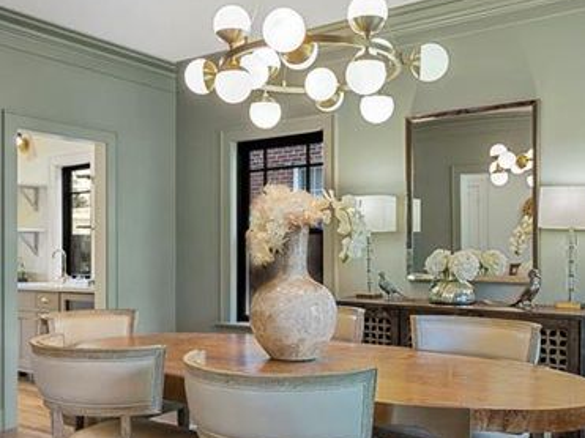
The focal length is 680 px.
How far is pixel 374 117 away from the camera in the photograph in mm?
3017

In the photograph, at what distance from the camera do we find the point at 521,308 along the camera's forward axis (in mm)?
3907

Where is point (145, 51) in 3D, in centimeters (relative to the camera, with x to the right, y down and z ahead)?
(-118, -133, 535)

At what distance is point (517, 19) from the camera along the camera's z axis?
4235mm

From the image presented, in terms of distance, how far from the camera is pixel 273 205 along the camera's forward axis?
245 centimetres

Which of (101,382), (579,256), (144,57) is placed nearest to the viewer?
(101,382)

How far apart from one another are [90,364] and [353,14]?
1.57 m

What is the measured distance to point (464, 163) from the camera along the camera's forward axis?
4.42m

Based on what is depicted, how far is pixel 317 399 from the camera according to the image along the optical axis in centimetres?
181

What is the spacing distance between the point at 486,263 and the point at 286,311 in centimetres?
214

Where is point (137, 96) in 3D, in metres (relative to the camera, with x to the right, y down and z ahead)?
(-1.28, -1.00, 5.51)

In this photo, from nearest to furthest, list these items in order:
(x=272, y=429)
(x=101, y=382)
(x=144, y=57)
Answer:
1. (x=272, y=429)
2. (x=101, y=382)
3. (x=144, y=57)

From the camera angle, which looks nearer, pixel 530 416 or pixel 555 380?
pixel 530 416

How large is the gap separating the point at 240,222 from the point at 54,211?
2.39 m

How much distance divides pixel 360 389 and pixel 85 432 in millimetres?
1279

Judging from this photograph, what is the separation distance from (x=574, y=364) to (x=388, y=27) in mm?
2461

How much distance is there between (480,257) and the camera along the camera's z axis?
13.9 feet

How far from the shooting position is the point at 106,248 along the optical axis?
5.19 meters

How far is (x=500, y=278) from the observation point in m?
4.26

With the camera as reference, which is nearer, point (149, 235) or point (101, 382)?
point (101, 382)

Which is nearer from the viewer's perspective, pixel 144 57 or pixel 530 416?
pixel 530 416

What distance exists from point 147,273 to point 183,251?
386 mm

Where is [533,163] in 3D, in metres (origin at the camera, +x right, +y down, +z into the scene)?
(1.44, -0.34, 4.18)
